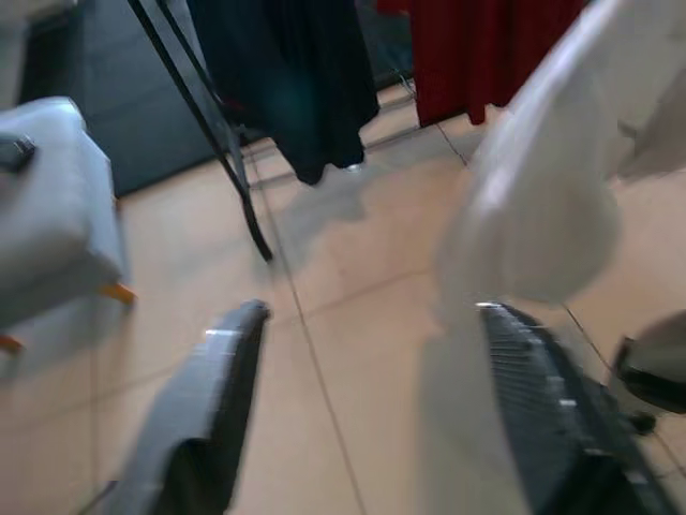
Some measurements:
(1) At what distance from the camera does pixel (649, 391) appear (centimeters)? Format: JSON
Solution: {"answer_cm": 53.2}
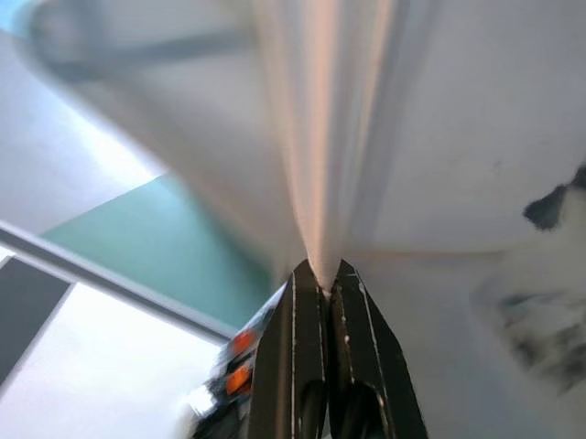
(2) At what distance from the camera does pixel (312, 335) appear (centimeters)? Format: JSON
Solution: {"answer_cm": 7.4}
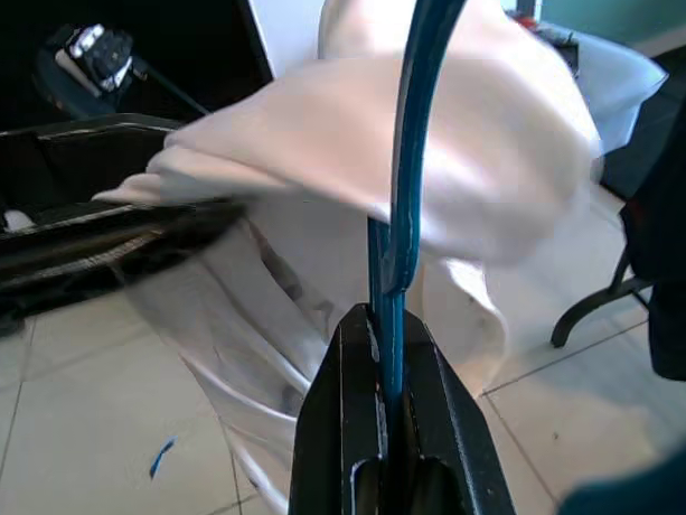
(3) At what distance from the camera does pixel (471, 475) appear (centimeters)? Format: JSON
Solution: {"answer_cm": 6.2}
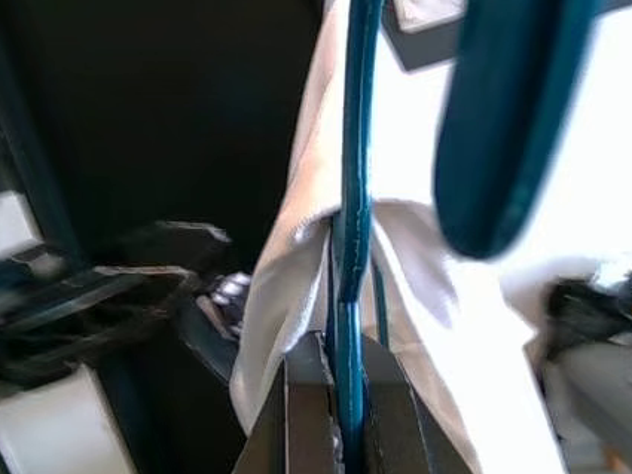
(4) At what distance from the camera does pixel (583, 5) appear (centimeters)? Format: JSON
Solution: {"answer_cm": 7.3}
